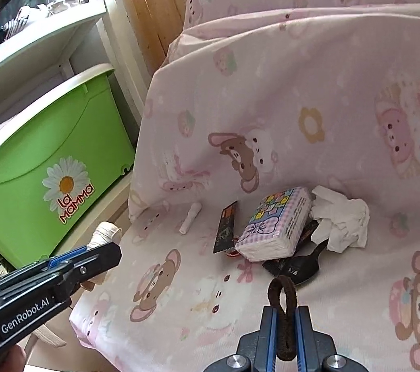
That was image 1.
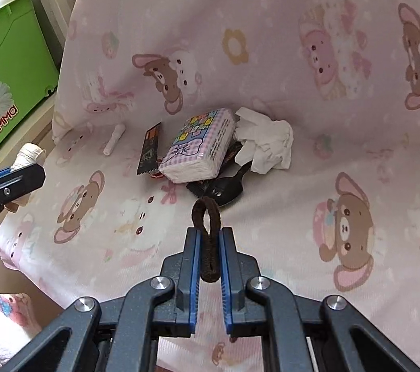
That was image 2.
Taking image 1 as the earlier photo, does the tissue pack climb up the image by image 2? yes
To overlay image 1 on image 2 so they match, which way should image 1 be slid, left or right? left
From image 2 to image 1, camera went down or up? up
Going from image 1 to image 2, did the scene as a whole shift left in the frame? yes
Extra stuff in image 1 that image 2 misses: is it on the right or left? left
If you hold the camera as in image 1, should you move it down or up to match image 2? down
